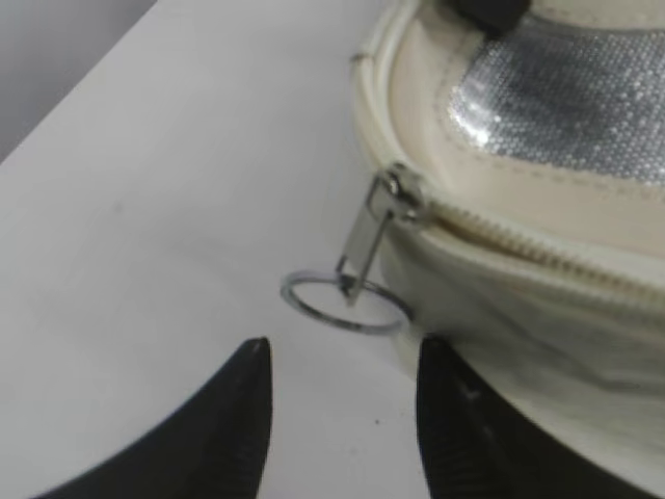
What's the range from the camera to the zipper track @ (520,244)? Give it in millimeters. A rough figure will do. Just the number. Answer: 85
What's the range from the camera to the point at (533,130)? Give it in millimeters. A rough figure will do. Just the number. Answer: 106
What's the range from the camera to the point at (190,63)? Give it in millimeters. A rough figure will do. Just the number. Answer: 327
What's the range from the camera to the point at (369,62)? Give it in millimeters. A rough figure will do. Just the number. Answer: 104
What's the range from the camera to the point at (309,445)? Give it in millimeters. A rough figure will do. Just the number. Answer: 213
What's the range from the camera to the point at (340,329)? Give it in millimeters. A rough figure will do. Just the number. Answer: 232
